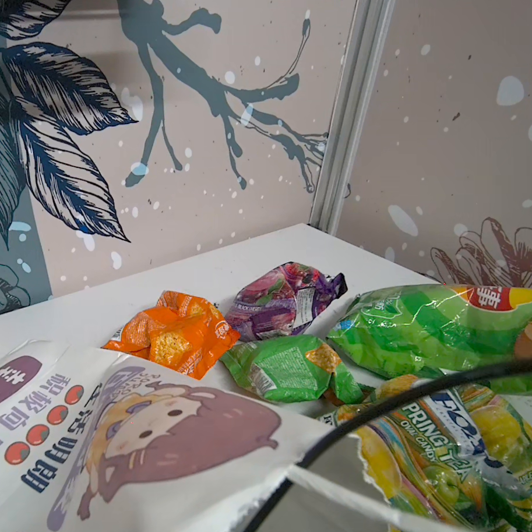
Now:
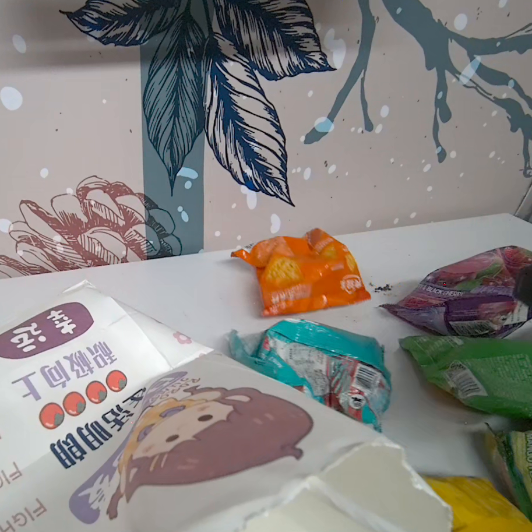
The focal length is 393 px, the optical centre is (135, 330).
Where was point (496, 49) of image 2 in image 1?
[262, 97]
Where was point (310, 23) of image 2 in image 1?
[105, 83]
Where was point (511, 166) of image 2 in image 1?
[297, 186]
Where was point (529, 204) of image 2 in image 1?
[317, 213]
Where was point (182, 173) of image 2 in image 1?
[14, 227]
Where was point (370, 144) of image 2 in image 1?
[183, 181]
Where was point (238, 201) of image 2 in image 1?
[76, 245]
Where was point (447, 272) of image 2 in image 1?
[250, 290]
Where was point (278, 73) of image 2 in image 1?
[87, 128]
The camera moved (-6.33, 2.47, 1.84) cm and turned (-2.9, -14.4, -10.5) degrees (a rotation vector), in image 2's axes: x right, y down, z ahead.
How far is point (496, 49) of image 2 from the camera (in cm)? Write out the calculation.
Match in image 1: (262, 97)
Lens distortion: small, but non-square pixels can throw off triangulation
Estimated depth ≈ 51.4 cm
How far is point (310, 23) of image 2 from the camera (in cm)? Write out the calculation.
Match in image 1: (105, 83)
Lens distortion: small, but non-square pixels can throw off triangulation
Estimated depth ≈ 46.2 cm
